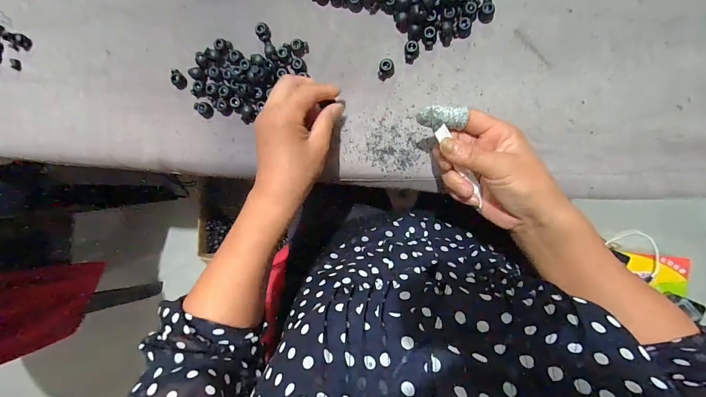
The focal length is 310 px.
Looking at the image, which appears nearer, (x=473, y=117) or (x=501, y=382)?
(x=501, y=382)

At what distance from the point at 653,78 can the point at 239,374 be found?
49.6 cm

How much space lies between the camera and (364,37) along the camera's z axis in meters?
0.34

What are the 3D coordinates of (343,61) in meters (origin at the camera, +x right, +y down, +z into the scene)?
(-0.010, -0.155, 0.349)

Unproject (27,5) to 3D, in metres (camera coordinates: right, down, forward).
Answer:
(-0.423, -0.251, 0.401)

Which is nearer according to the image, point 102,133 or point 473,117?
point 473,117

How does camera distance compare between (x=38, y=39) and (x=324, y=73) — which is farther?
(x=38, y=39)

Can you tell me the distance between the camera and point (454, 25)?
1.074ft

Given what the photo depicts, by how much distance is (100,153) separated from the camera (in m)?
0.38

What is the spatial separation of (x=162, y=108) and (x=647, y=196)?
1.795 ft

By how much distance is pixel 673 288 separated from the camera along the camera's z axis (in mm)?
702

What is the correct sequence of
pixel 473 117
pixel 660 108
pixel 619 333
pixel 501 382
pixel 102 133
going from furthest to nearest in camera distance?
pixel 102 133
pixel 660 108
pixel 473 117
pixel 619 333
pixel 501 382

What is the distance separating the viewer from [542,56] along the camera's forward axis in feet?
1.06

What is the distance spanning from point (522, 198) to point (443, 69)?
166 mm

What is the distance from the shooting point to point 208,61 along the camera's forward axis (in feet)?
1.19

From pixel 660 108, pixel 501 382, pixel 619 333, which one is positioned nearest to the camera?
pixel 501 382

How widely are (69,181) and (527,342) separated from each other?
908 millimetres

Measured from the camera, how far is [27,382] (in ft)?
3.85

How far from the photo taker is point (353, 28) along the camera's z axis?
0.34m

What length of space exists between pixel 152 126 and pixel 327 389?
0.36 metres

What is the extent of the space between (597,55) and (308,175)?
1.043 ft

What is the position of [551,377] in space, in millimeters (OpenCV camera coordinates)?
(114, 103, 178)

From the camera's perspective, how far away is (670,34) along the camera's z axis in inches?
12.09
